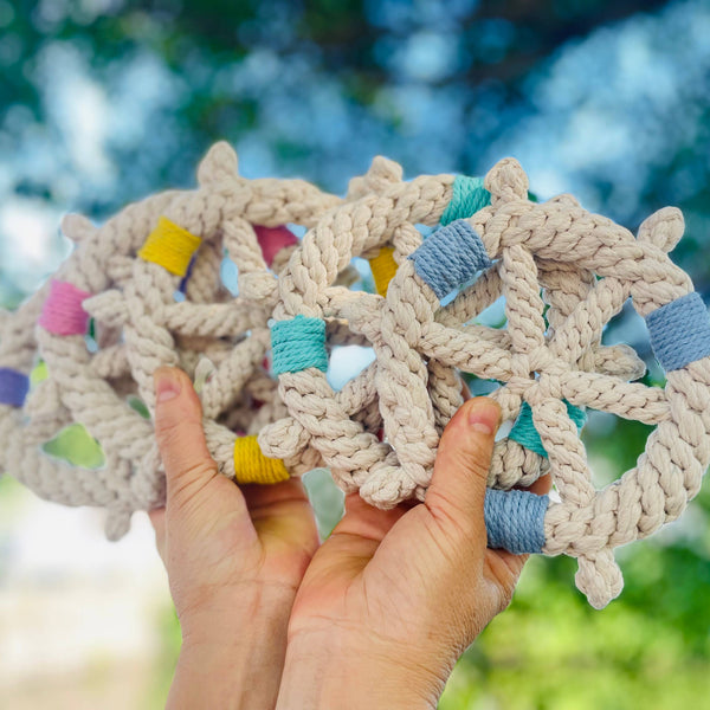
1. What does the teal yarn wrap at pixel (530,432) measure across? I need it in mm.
20 millimeters
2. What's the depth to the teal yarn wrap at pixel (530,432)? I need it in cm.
34.6 centimeters
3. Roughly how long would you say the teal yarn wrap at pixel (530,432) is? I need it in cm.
2.9 centimeters
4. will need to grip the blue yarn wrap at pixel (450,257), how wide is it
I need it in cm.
2.5 centimeters
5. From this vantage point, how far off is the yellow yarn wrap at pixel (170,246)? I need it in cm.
38.6 centimeters
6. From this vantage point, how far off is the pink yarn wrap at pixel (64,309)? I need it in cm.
39.8 centimeters
